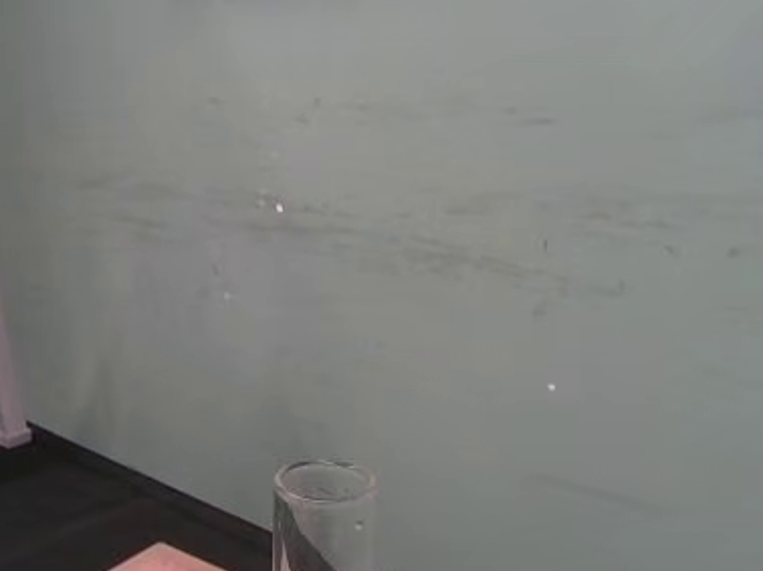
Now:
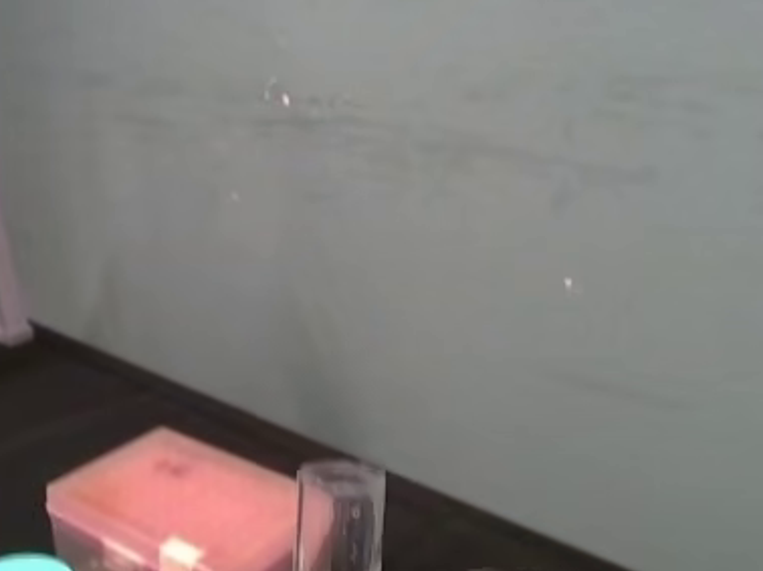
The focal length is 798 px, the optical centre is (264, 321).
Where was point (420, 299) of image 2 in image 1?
[410, 401]
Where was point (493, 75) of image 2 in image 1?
[475, 192]
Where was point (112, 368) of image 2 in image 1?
[109, 472]
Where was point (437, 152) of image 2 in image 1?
[423, 262]
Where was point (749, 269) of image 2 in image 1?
[723, 379]
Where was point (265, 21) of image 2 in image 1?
[259, 135]
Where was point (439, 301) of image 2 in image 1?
[428, 404]
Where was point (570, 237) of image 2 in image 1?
[552, 345]
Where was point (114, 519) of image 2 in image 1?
out of view
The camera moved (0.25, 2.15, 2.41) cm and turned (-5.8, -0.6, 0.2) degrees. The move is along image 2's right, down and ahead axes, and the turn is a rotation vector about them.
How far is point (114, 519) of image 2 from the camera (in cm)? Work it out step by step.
In image 1: out of view, so can't triangulate
Estimated depth ~ 36.9 cm
